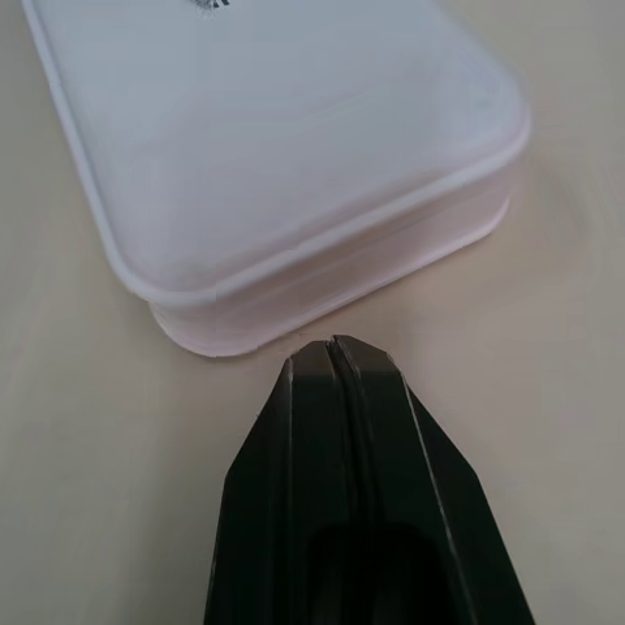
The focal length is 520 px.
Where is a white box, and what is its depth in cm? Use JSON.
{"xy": [223, 194], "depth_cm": 9.5}
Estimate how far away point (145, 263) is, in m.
0.091
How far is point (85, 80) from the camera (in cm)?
11.8
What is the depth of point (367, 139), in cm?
9.7
